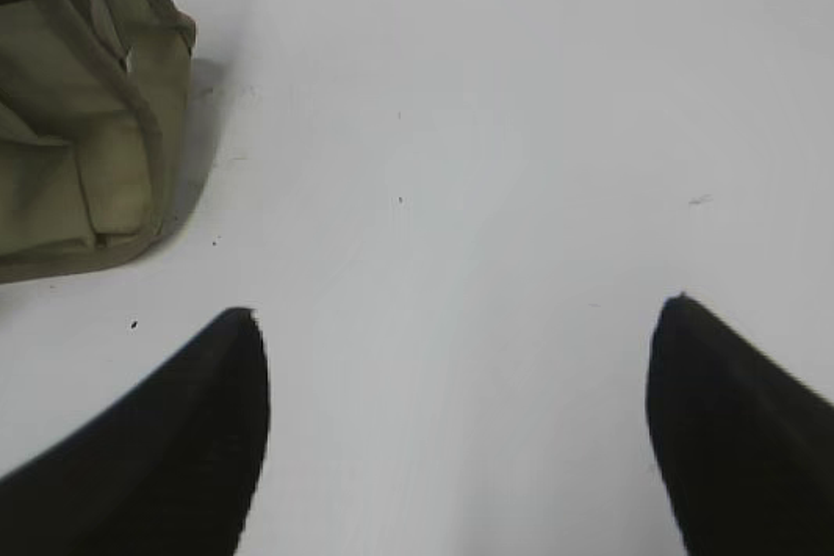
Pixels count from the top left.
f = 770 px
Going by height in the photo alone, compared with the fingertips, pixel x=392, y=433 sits lower.
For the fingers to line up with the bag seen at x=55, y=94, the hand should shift 17 centimetres left.
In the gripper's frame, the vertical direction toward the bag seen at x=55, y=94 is down.
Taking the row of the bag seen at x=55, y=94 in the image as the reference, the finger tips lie below it.
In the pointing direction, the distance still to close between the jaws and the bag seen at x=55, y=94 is 23 centimetres.
